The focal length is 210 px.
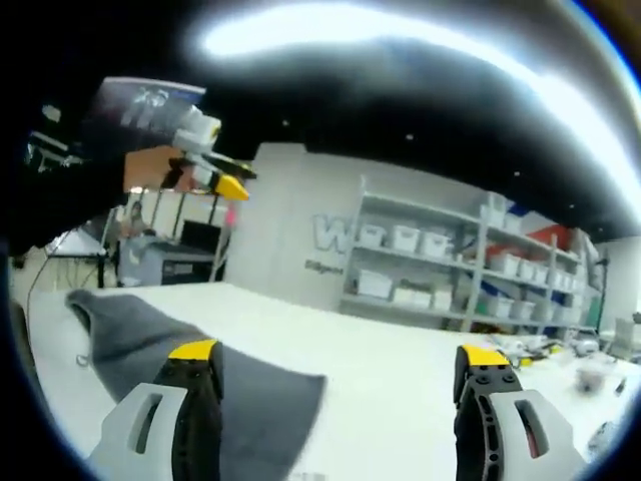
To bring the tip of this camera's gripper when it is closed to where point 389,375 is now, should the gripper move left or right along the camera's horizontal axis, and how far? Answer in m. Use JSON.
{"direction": "right", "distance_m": 0.133}

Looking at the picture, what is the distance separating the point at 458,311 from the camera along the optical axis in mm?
2299

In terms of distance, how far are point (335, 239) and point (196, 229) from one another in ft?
8.818

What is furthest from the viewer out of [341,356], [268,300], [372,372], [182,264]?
[182,264]

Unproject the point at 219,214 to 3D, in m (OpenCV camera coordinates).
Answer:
(-2.200, -0.683, 3.645)

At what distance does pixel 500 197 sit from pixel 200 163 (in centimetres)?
306.9

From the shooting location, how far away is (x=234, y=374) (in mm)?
332

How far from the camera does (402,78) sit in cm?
152.1

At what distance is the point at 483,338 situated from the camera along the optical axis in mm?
903

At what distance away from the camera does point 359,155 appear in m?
2.934

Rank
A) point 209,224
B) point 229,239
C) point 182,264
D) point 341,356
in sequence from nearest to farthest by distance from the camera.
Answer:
point 341,356 → point 182,264 → point 229,239 → point 209,224

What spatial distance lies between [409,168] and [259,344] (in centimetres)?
310.3

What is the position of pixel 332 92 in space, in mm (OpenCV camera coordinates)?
(-23, -1779, 1921)

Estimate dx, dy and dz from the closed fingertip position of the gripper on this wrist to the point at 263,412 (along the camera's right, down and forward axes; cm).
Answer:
(-12.1, 19.8, 12.0)

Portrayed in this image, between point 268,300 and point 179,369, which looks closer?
point 179,369

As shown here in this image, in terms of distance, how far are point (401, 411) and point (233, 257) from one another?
2.931m

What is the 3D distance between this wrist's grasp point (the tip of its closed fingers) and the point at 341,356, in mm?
506

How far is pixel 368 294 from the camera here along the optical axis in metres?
2.408

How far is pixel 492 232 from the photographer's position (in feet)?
7.331

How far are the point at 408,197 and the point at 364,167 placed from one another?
2.555 ft

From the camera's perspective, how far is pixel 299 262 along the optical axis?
9.421 feet

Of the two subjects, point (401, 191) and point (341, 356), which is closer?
point (341, 356)

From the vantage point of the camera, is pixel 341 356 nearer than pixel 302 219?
Yes

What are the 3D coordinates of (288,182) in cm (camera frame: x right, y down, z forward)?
(-63.2, -94.7, 283.9)

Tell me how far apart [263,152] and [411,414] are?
3.404m

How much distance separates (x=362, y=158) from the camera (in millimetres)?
2963

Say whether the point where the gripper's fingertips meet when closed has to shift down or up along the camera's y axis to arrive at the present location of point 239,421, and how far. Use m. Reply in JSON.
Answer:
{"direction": "down", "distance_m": 0.190}
